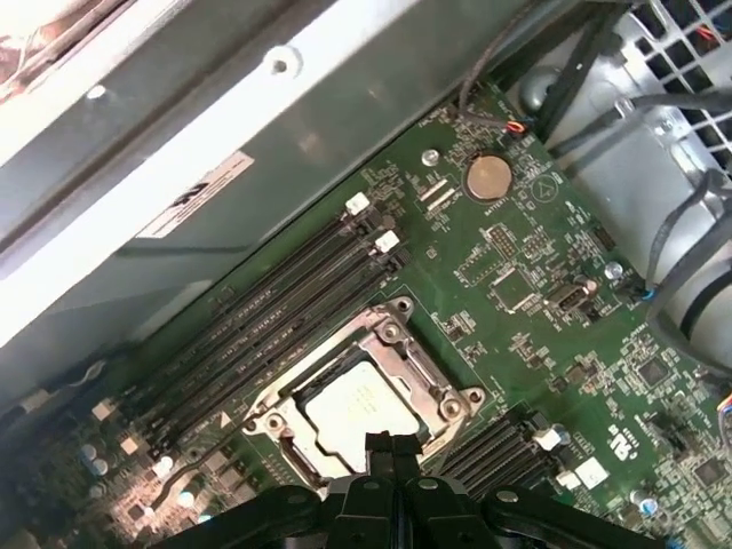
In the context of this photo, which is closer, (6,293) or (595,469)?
(6,293)

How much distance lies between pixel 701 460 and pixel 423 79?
0.23 metres

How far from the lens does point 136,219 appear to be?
0.07 metres

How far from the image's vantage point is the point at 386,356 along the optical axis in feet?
0.70

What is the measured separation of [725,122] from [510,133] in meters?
0.10

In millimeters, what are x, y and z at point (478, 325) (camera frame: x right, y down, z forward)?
(54, 22, 218)

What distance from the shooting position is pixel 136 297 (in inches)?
6.46

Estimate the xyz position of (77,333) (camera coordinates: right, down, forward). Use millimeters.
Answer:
(-98, 18, 152)

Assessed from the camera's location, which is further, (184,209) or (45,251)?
(184,209)

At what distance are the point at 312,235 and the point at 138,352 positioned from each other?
10.4cm

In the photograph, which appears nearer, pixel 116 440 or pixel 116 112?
pixel 116 112

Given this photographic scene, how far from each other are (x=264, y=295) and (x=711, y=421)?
228mm

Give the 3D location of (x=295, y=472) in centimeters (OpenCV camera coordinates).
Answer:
(-3.5, 9.6, 22.5)

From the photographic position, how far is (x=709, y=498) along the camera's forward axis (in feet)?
0.73

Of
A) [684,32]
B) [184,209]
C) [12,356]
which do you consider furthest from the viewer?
[684,32]

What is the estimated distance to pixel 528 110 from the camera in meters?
0.23

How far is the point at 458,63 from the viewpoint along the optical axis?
17.5 centimetres

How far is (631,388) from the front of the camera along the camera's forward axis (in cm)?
22.0

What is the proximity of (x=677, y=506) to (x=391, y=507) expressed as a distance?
0.20 meters

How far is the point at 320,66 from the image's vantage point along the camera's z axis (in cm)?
6.4

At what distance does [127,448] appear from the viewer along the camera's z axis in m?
0.21

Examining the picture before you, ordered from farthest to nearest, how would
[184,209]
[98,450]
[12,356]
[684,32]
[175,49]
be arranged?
[98,450]
[684,32]
[12,356]
[184,209]
[175,49]

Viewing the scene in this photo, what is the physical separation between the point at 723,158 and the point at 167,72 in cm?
24.8
